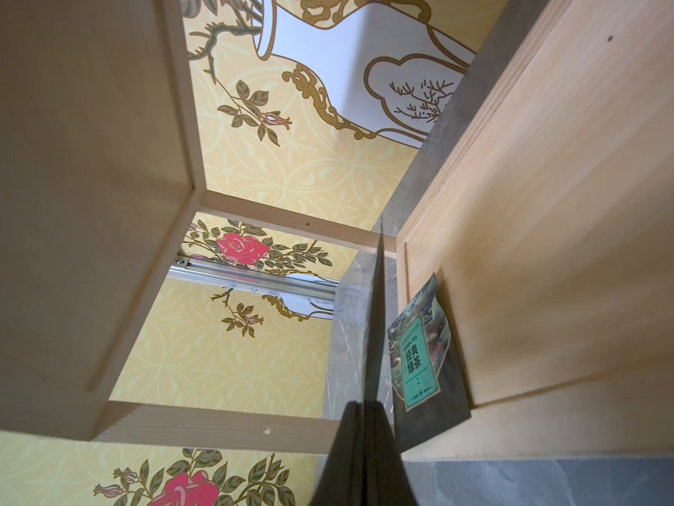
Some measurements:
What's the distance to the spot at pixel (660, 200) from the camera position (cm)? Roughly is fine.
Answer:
8 centimetres.
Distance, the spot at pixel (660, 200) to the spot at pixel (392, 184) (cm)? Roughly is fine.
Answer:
37 centimetres.
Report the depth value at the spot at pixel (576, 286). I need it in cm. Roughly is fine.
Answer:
10 centimetres.
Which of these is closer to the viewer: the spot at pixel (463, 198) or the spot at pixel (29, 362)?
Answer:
The spot at pixel (29, 362).
